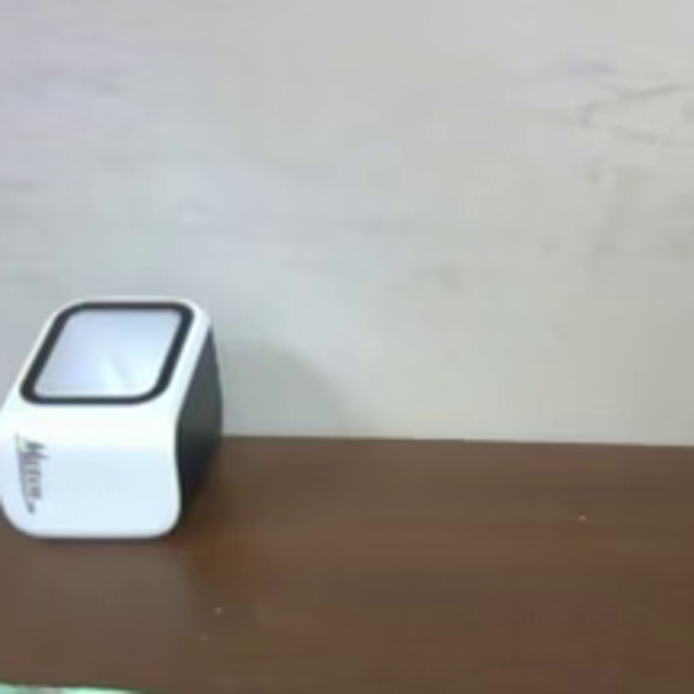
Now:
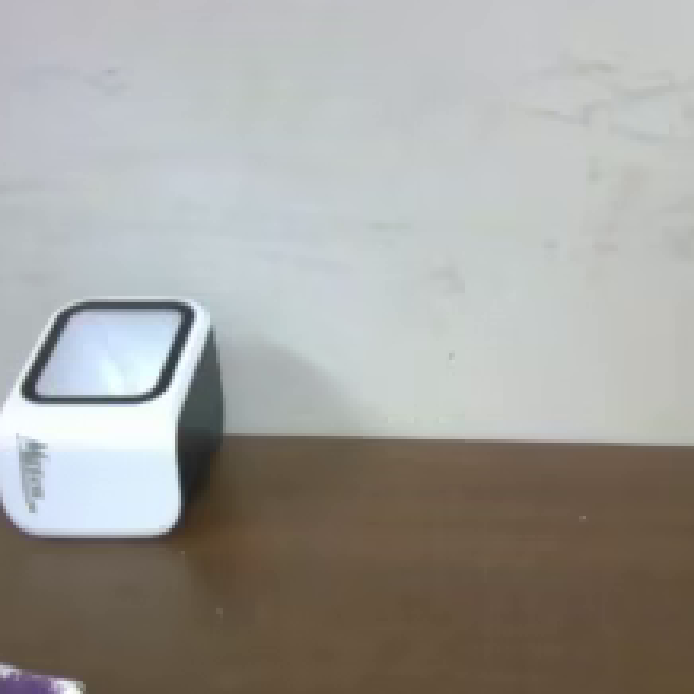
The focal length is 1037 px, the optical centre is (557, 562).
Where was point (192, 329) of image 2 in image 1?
[191, 329]
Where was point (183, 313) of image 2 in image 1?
[181, 314]
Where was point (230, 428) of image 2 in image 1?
[229, 428]
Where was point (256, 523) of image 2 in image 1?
[255, 524]
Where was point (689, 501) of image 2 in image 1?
[688, 502]
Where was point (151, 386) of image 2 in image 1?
[149, 387]
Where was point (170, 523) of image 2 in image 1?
[168, 524]
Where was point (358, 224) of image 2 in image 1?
[357, 224]
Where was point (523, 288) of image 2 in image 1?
[522, 288]
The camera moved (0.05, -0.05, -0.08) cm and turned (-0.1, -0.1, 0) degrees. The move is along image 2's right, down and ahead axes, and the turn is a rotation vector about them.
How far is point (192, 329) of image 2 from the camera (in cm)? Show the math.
Match in image 1: (191, 329)
Lens distortion: small
Without the rotation = (191, 329) rotated by (0.1, 0.1, 0) degrees = (193, 327)
Shift in y = 327 − 329 = -2 px, too small to triangulate
Estimated depth ≈ 55.1 cm
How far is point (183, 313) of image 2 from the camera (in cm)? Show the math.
Match in image 1: (181, 314)
Lens distortion: small
Without the rotation = (181, 314) rotated by (0.1, 0.1, 0) degrees = (183, 312)
Shift in y = 312 − 313 = -1 px, too small to triangulate
Estimated depth ≈ 55.8 cm
